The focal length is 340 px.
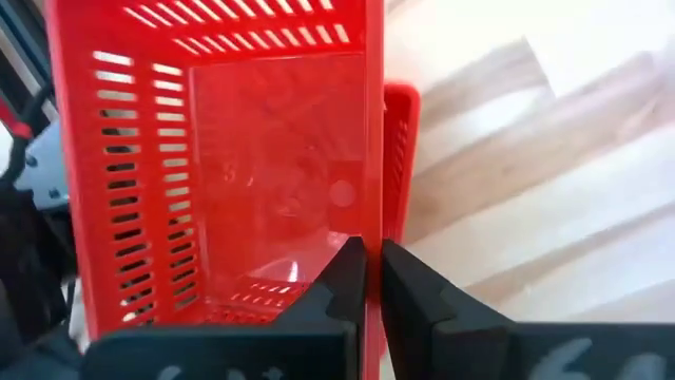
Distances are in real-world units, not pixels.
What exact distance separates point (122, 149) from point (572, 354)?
17.8 cm

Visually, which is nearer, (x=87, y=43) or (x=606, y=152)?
(x=87, y=43)

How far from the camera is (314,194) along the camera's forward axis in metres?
0.188

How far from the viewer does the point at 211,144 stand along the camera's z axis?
0.194 metres

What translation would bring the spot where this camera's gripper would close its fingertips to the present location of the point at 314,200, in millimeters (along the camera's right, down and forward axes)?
(-24, -15, 79)

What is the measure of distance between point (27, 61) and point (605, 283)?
1.428ft

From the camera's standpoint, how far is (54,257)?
0.683 ft

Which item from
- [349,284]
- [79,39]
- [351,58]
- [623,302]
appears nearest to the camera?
[349,284]

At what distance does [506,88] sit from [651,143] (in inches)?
3.31

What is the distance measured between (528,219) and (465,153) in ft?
0.191

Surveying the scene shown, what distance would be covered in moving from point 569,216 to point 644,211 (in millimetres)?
39

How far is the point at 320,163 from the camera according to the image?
184 mm

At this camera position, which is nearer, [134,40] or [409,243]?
[134,40]

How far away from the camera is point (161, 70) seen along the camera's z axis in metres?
0.178

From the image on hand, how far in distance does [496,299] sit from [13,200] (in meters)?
0.304

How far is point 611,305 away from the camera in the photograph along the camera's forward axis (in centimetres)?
21.8

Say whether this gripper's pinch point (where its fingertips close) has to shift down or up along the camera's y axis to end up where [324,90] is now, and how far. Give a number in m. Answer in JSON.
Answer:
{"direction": "up", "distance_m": 0.072}

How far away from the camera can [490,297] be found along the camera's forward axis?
23.6 cm

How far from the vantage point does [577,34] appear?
0.184 m

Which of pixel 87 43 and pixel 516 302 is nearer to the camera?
pixel 87 43

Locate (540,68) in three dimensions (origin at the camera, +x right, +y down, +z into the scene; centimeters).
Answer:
(11.4, -7.1, 19.2)

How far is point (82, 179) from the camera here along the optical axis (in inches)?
5.31

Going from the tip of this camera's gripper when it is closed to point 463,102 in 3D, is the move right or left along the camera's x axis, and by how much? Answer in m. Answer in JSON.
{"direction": "right", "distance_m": 0.065}

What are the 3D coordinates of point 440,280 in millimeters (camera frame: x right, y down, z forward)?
(22, 19, 75)

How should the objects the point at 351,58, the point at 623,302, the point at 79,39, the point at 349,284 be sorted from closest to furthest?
the point at 349,284
the point at 79,39
the point at 351,58
the point at 623,302

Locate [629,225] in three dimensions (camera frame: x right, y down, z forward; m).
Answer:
(0.173, 0.019, 0.203)

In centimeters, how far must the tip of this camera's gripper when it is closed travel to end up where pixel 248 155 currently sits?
11.0
